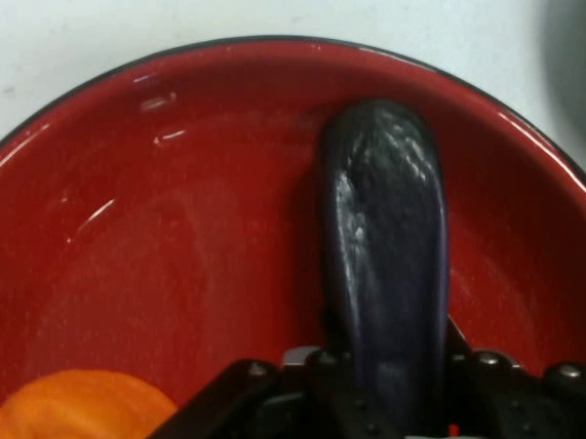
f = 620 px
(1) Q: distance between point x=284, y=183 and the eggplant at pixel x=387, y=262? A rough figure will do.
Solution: As the crow flies, point x=284, y=183 to the eggplant at pixel x=387, y=262 is 0.08 m.
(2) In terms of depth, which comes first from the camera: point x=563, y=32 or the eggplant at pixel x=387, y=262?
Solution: Between point x=563, y=32 and the eggplant at pixel x=387, y=262, the lens is nearest to the eggplant at pixel x=387, y=262.
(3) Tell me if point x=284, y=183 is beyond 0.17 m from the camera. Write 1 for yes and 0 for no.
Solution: 1
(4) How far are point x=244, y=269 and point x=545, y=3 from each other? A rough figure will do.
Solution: In the real scene, point x=244, y=269 and point x=545, y=3 are separated by 0.16 m, point to point.
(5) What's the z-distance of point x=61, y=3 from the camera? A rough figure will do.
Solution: Measured from the camera, point x=61, y=3 is 0.26 m away.
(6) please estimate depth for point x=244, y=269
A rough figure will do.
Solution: The camera sees point x=244, y=269 at a depth of 0.22 m.
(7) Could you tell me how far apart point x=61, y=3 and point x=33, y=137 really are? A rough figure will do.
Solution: distance from point x=61, y=3 to point x=33, y=137 is roughly 0.08 m
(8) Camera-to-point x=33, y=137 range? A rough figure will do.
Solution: From the viewpoint of this photo, point x=33, y=137 is 0.20 m away.
